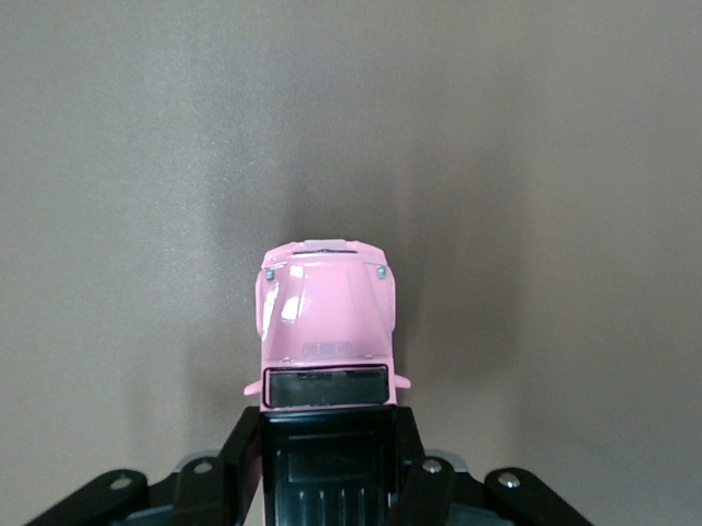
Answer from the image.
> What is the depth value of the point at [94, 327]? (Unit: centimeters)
16.4 cm.
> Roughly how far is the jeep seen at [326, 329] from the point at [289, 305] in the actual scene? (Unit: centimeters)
1.4 cm.
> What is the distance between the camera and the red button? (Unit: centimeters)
I don't see the red button anywhere in the frame.
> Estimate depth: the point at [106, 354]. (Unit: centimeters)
16.6 cm.
